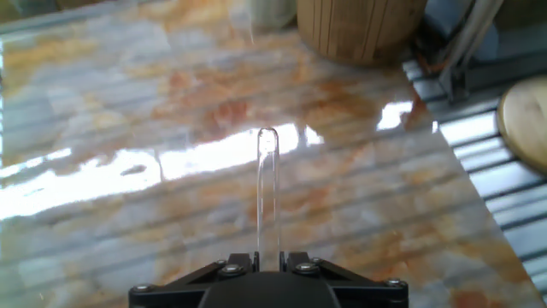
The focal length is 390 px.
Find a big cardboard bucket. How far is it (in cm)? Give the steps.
Location: (360, 31)
Opposite edges: (300, 32), (414, 32)
Size in pixels = 414 - 300 = 114 px
True size ≈ 17.2 cm
Distance = focal length · true size / size in pixels = 390 · 17.2 / 114 = 58.8 cm
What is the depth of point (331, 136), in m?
0.55
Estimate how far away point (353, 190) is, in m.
0.51
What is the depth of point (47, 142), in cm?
56.3
